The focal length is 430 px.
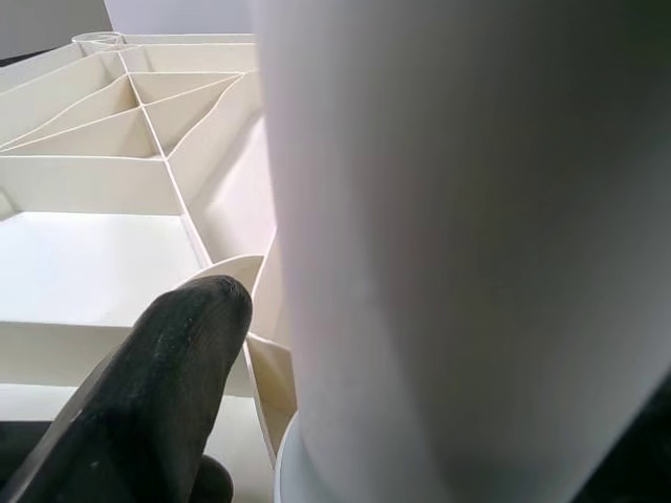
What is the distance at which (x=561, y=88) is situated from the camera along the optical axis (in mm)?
35

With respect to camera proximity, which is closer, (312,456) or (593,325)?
(593,325)

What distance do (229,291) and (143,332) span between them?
0.59 inches

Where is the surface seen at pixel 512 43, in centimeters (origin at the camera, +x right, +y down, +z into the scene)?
(1.4, -1.6, 3.3)

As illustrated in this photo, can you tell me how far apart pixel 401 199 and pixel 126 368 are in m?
0.049

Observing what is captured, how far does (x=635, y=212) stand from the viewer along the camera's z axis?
39 mm

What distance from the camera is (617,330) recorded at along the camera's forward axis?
4.6 centimetres

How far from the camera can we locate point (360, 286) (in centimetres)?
4.7

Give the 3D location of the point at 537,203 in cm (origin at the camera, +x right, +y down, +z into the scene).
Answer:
(1.9, -0.4, 3.9)

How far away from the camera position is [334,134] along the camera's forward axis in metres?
0.042

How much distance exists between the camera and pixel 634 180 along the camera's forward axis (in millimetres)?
37

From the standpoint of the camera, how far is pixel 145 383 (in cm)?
6.1

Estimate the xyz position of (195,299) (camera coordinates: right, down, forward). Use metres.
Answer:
(-0.022, 0.009, 0.067)

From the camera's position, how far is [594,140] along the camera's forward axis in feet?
0.119

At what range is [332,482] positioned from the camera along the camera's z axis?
6.9 centimetres

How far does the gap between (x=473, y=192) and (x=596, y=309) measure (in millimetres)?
19

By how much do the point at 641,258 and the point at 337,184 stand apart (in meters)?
0.031

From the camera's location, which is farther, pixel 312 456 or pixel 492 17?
pixel 312 456

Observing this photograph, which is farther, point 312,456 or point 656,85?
point 312,456
